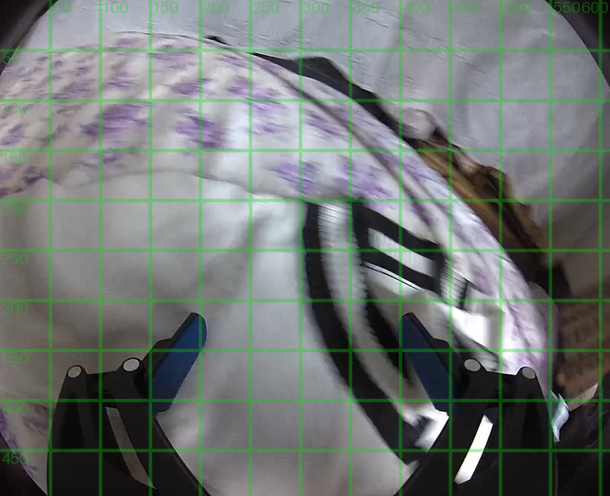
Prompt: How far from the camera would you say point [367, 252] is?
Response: approx. 19.2 cm

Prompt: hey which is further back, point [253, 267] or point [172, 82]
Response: point [172, 82]

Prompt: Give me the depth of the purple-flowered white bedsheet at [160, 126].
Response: approx. 14.8 cm

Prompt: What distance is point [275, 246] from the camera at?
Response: approx. 15.4 cm

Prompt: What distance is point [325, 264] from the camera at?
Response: approx. 16.8 cm

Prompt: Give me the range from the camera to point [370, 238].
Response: approx. 20.2 cm

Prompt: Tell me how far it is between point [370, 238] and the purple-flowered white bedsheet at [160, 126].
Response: approx. 20.7 cm

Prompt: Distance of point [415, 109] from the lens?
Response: approx. 35.8 cm

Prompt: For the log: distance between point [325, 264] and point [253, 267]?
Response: approx. 5.4 cm

